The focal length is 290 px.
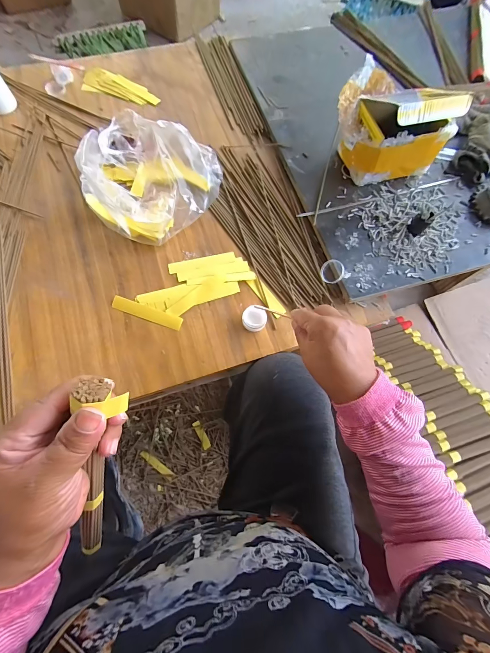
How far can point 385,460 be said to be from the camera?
0.271m

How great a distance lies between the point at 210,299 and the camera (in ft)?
1.496

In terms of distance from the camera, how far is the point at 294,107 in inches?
23.48

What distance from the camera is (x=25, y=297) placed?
44.1cm

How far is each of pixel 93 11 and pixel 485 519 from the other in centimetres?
247.6

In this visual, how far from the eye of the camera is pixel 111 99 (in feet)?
1.963

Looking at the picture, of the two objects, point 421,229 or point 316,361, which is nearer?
point 316,361

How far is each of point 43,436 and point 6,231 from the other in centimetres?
45.5

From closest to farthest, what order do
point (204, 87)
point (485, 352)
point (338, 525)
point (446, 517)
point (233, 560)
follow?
point (233, 560) → point (446, 517) → point (338, 525) → point (204, 87) → point (485, 352)

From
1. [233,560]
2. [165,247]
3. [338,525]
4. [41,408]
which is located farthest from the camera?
[165,247]

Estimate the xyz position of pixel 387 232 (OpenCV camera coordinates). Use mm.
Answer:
(244, -162, 492)

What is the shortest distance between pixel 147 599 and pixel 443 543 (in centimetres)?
25.7

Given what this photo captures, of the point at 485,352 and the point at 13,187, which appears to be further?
the point at 485,352

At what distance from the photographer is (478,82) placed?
0.627 metres

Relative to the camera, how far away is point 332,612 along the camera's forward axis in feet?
0.629

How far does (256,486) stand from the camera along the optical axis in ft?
1.256

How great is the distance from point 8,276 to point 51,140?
0.975 feet

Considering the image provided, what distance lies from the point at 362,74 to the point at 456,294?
74.3 cm

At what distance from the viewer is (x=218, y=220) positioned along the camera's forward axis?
0.509 metres

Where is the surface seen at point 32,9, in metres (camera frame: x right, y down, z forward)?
(-0.990, -1.477, 1.335)

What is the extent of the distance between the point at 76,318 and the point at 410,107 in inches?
23.06

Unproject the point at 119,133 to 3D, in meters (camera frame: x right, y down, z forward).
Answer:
(-0.224, -0.344, 0.510)

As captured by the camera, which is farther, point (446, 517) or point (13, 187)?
point (13, 187)
